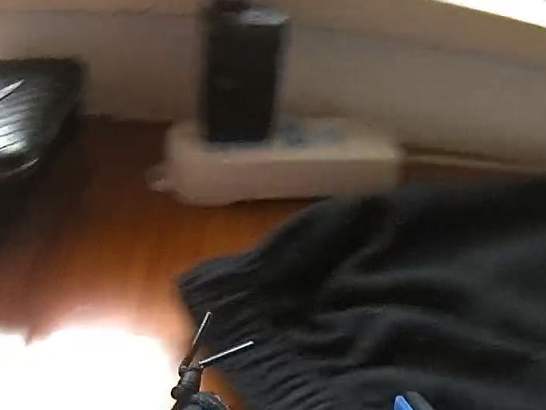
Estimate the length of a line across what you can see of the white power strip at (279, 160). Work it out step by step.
Physical size ≈ 12.9 cm
Endpoints: (164, 164), (401, 157)
Size in the image = √((401 − 164)² + (164 − 157)²) = 237 px
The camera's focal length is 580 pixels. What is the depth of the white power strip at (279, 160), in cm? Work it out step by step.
Depth = focal length × physical size ÷ size in the image = 580 × 12.9 ÷ 237 = 31.6 cm
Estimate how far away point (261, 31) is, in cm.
26.1
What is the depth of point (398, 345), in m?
0.20
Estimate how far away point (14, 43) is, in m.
0.28
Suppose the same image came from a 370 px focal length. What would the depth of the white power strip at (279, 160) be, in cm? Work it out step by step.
Depth = focal length × physical size ÷ size in the image = 370 × 12.9 ÷ 237 = 20.1 cm
